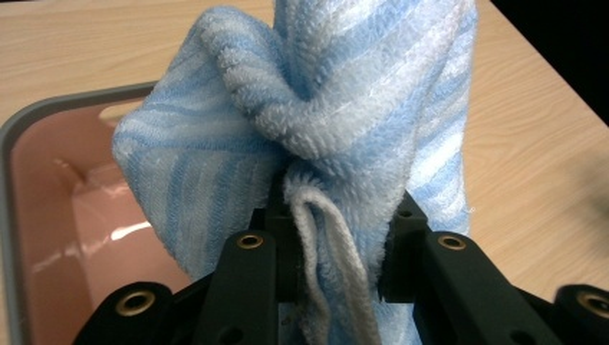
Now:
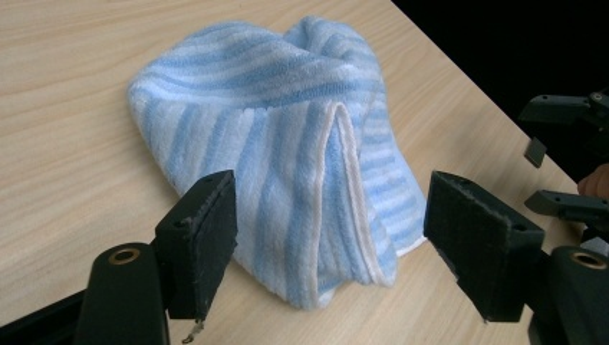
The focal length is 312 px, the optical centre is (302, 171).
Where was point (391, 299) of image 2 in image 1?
[528, 241]
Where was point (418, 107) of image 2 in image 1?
[559, 142]
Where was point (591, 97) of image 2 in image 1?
out of view
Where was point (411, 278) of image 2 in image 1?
[541, 236]
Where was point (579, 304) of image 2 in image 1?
on the gripper
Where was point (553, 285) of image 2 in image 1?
on the gripper
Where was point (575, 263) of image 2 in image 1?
on the gripper
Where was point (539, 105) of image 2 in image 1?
out of view
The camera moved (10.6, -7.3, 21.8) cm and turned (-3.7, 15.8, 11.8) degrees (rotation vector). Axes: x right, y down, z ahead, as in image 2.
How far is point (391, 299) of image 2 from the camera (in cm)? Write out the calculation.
In image 1: (528, 241)
Lens distortion: small
With the camera's turn undone = (528, 241) rotated by (3.7, -15.8, -11.8) degrees = (421, 179)
Disparity in y = 179 - 299 = -120 px
Pixels from centre = 179 - 171 = 8 px
Depth = (focal length * move down - pixels from centre * move ahead) / disparity = (312 * (-7.3) - 8 * 21.8) / (-120) = (-2277.6 - 174.4) / (-120) = -2452 / (-120) = 20.4 cm
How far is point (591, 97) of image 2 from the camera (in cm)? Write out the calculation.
In image 1: out of view, so can't triangulate
Depth ~ 24.0 cm
